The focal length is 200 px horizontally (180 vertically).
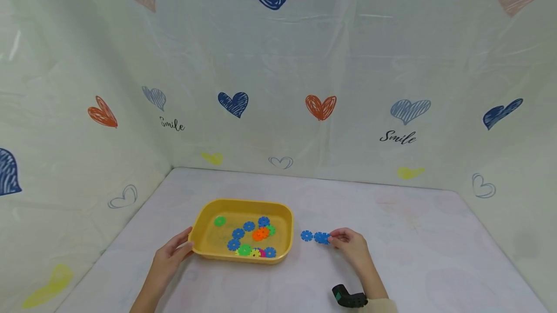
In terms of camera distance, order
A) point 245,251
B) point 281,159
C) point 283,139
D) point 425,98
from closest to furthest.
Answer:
point 425,98, point 245,251, point 283,139, point 281,159

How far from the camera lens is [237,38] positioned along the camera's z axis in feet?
1.256

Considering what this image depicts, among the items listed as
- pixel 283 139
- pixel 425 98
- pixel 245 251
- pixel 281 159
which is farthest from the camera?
pixel 281 159

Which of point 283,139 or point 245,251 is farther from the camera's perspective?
point 283,139

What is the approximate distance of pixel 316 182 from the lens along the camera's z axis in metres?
0.710

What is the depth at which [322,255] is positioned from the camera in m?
0.502

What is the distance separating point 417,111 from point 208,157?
0.600m

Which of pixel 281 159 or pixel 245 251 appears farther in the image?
pixel 281 159

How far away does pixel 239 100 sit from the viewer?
48.3 cm

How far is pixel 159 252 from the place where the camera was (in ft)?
1.353

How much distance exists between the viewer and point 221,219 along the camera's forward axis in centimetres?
58.0

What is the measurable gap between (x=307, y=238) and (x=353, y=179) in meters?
0.282

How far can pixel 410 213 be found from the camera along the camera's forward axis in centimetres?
60.4

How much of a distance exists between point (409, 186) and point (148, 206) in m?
0.840

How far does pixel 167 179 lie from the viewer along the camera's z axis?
0.696 metres

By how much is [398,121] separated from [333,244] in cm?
36.0

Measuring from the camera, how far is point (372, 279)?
1.239 ft

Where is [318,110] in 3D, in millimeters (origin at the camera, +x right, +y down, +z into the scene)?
(93, -125, 493)

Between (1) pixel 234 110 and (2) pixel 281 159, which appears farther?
(2) pixel 281 159

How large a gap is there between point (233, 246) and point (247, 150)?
0.989 ft

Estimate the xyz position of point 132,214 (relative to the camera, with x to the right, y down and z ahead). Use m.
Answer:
(-0.422, 0.183, 0.577)

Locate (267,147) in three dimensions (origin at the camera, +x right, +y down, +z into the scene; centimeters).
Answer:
(-3.9, -2.9, 61.6)

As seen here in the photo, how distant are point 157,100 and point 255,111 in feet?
0.828
